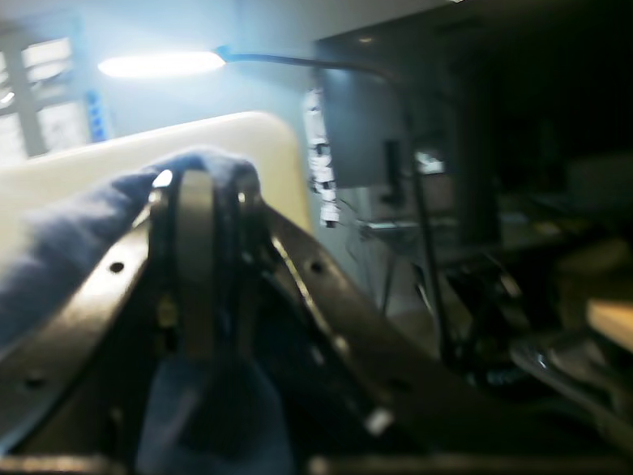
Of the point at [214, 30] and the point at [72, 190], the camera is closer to the point at [72, 190].
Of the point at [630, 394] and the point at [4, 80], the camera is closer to the point at [630, 394].
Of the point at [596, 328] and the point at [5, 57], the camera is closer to the point at [596, 328].
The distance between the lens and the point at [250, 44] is 6.2 feet.
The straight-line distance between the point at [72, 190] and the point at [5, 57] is 5.6 feet.
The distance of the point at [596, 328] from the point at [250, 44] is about 5.7 feet.
